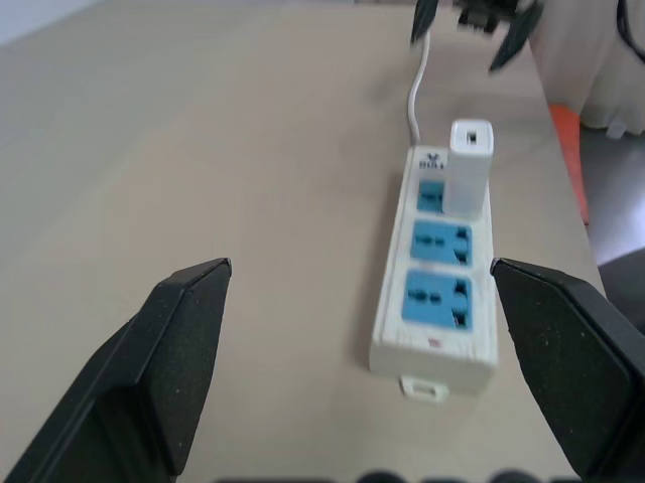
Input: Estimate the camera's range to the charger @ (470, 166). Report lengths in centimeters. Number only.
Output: 21.4
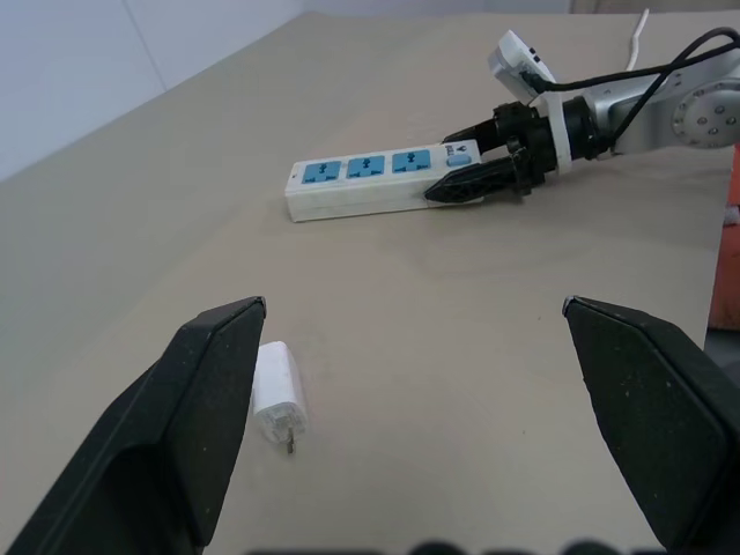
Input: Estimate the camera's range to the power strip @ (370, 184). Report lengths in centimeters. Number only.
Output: 38.5
